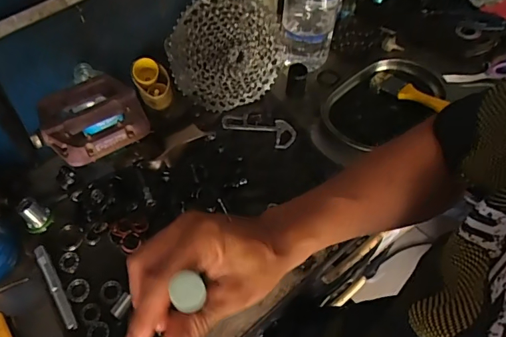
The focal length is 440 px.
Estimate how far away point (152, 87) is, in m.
0.690
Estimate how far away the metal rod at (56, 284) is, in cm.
60.2
